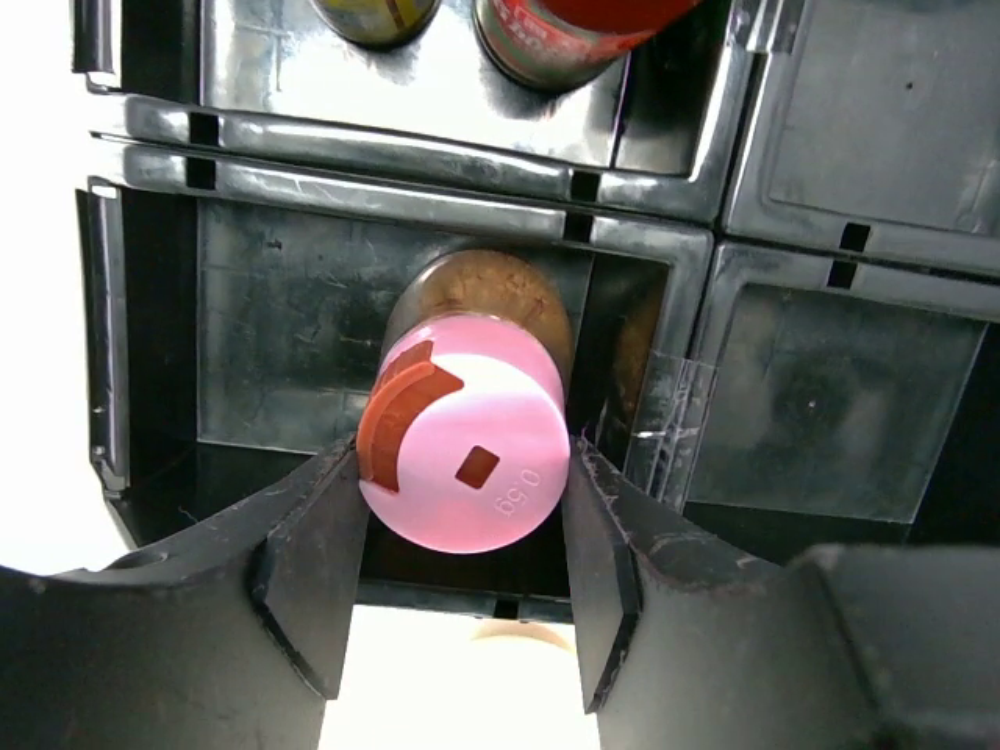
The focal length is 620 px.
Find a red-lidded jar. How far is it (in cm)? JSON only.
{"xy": [553, 46], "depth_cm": 14.7}
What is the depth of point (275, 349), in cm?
23.1
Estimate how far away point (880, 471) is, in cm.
26.3
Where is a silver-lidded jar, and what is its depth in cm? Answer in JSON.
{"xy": [391, 27], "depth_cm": 18.2}
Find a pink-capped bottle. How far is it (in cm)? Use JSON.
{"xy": [463, 441], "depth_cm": 12.5}
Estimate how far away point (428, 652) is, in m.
0.279
